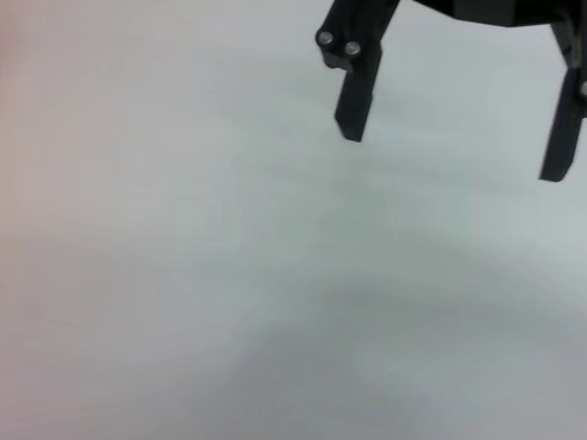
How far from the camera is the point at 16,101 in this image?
13.94 inches

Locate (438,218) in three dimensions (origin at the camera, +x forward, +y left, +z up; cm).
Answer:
(37.2, -7.5, 0.1)

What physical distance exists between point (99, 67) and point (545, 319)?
0.849 feet

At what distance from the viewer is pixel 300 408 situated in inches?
11.08

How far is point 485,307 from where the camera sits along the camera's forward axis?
0.339 metres

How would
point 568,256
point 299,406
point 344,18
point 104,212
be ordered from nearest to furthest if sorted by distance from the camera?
1. point 344,18
2. point 299,406
3. point 104,212
4. point 568,256

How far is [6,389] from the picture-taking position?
259 mm

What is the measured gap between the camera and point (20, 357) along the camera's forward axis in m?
0.268

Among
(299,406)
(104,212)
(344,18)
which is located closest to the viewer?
(344,18)

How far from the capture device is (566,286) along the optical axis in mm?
361

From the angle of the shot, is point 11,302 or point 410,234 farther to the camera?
point 410,234

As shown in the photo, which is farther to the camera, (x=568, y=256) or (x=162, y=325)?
(x=568, y=256)

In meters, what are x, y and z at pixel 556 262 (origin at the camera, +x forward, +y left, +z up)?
(0.372, -0.134, -0.022)

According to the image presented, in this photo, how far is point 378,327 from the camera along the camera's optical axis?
1.038 ft

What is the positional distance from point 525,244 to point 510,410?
102 mm

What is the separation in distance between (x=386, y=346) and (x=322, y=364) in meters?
0.032

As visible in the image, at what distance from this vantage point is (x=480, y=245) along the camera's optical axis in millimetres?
366

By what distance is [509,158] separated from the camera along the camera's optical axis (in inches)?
16.51

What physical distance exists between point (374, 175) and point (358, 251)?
0.183 ft

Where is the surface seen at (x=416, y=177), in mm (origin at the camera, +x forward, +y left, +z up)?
(388, -66, 23)

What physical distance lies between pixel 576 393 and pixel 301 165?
0.167m

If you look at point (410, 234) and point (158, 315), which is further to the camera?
point (410, 234)
